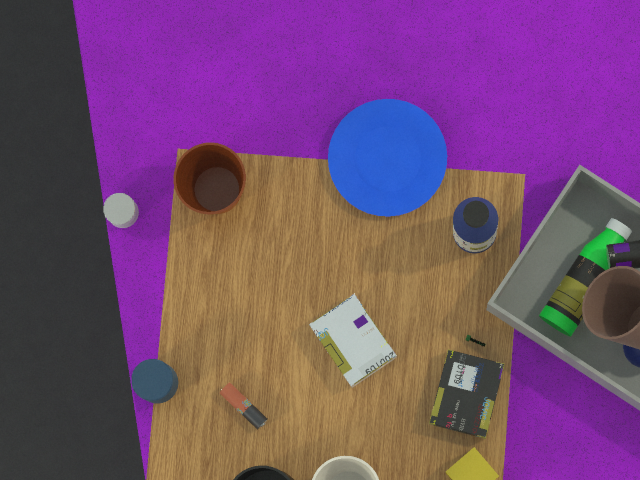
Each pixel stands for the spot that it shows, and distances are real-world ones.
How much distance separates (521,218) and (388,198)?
165mm

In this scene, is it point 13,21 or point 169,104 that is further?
point 13,21

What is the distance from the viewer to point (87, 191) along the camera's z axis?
3565mm

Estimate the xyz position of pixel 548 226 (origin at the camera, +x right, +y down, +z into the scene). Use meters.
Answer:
(0.280, -0.017, 2.685)

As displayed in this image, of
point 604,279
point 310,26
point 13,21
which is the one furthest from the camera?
point 13,21

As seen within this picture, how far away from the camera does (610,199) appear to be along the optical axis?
8.775ft

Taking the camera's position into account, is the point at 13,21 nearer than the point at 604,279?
No

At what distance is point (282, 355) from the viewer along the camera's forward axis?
2.686 metres

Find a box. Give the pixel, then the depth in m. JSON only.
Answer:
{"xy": [353, 340], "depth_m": 2.654}

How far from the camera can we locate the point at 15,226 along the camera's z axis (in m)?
3.564

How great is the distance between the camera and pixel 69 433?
3.512 meters

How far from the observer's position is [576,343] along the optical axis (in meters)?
2.663

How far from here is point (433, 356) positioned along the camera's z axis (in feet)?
8.774

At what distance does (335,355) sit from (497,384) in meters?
0.198

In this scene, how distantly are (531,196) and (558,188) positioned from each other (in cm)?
3.5

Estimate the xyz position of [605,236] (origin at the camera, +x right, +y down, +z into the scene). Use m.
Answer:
(0.344, -0.004, 2.642)

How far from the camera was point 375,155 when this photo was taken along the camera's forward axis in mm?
2709

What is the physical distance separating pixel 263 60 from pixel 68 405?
3.214ft

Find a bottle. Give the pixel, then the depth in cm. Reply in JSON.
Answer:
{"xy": [475, 225], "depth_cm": 254.0}
